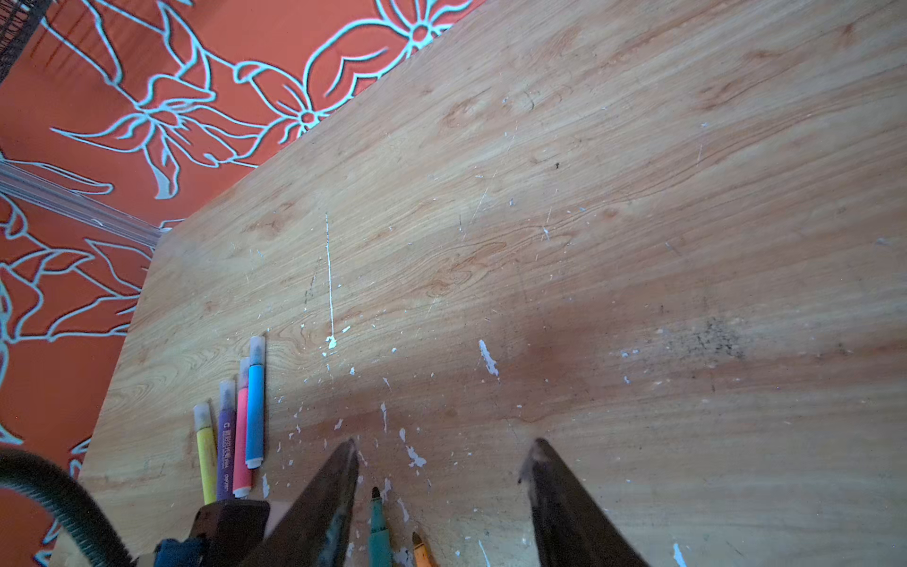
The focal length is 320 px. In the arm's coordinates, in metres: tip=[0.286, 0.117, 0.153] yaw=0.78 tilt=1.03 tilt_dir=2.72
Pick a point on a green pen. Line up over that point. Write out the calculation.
Green pen: at (379, 540)
Where the gripper would land: (553, 447)
Gap right in the image ≈ -0.132 m
Gap up in the image ≈ -0.055 m
Image right, in the arm's axes = (cos(yaw), sin(yaw)) = (cos(0.78), sin(0.78)) = (0.711, 0.703)
Image up, in the arm's axes = (-sin(yaw), cos(yaw)) = (-0.703, 0.711)
Move = gap right × image right + gap up × image up = -0.132 × (0.711, 0.703) + (-0.055) × (-0.703, 0.711) = (-0.055, -0.132) m
New position = tip + move = (0.286, 0.117) + (-0.055, -0.132) = (0.231, -0.015) m
Distance to move = √((-0.055)² + (-0.132)²) = 0.143 m
Lined up before moving (within 0.02 m)? 0.143 ≥ 0.02, so no
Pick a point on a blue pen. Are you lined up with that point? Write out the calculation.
Blue pen: at (256, 349)
Where the gripper would land: (553, 447)
Gap right in the image ≈ -0.327 m
Gap up in the image ≈ 0.099 m
Image right, in the arm's axes = (cos(yaw), sin(yaw)) = (cos(0.78), sin(0.78)) = (0.711, 0.703)
Image up, in the arm's axes = (-sin(yaw), cos(yaw)) = (-0.703, 0.711)
Move = gap right × image right + gap up × image up = -0.327 × (0.711, 0.703) + 0.099 × (-0.703, 0.711) = (-0.302, -0.159) m
New position = tip + move = (0.286, 0.117) + (-0.302, -0.159) = (-0.016, -0.042) m
Distance to move = √((-0.302)² + (-0.159)²) = 0.341 m
Lined up (within 0.02 m)? 0.341 ≥ 0.02, so no
